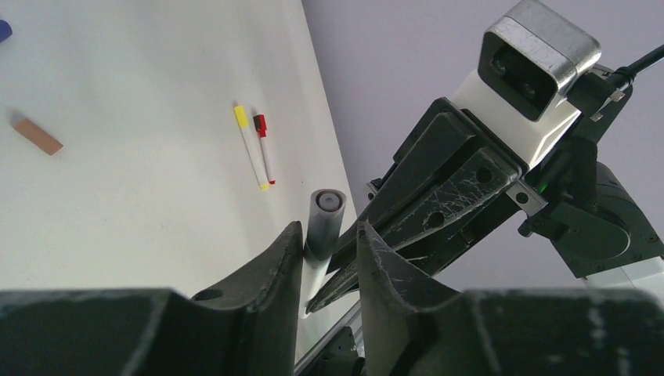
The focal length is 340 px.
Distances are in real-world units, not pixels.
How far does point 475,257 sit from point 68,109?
0.678 m

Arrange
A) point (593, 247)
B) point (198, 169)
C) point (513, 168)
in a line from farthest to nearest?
point (198, 169) → point (593, 247) → point (513, 168)

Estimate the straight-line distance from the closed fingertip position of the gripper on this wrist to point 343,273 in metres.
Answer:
0.041

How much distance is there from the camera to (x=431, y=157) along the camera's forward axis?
17.8cm

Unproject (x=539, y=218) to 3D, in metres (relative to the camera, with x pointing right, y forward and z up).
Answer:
(0.142, 0.231, -0.021)

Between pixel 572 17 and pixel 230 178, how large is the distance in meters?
0.608

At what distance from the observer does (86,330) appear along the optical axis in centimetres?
3.2

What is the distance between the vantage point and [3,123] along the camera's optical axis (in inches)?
9.96

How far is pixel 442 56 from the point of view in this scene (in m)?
0.650

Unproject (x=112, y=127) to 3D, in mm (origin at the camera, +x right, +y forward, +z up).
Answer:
(-213, 321, 60)

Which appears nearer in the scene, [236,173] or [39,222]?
[39,222]

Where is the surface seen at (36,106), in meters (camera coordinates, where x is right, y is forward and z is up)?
(-0.243, 0.272, 0.067)

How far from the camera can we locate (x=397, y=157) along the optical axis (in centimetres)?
21.3

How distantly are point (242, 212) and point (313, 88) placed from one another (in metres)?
0.341

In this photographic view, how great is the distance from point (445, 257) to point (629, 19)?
59.4 cm

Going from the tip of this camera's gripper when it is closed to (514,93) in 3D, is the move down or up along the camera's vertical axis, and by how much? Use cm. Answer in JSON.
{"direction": "up", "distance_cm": 6.4}

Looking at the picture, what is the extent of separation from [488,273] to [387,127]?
1.188 feet

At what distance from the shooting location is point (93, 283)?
28.0 centimetres

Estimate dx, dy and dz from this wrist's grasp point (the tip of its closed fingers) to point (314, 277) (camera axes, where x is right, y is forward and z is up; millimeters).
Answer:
(-7, 4, -23)

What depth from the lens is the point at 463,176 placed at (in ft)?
0.558

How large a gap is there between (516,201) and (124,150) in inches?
13.33

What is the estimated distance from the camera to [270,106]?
0.544m

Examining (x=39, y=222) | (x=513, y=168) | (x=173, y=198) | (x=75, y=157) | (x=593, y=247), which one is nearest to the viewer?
(x=513, y=168)

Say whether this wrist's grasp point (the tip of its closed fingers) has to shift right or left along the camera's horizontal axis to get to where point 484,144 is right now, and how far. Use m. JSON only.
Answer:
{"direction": "right", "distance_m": 0.079}

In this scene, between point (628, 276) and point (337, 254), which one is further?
point (628, 276)

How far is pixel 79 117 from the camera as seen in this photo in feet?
0.977

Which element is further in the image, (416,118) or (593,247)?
(416,118)
